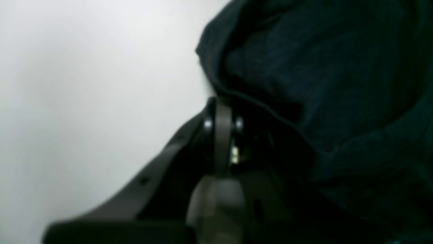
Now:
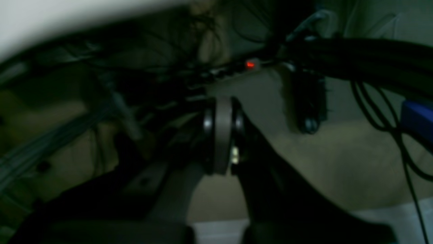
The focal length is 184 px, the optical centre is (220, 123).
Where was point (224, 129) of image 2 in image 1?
moved
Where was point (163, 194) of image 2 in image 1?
on the gripper
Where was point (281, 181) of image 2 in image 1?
on the gripper
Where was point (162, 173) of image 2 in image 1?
on the gripper
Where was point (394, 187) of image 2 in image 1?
out of view
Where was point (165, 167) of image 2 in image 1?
on the gripper
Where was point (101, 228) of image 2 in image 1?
on the gripper
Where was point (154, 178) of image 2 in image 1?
on the gripper
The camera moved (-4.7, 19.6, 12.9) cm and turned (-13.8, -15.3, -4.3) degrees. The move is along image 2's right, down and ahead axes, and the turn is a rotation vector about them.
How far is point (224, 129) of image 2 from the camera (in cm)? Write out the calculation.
Match in image 1: it moved, so can't triangulate
Depth ~ 9.0 cm
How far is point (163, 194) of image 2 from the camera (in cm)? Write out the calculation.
Match in image 1: it moves with the camera, so can't triangulate
Depth ~ 5.9 cm
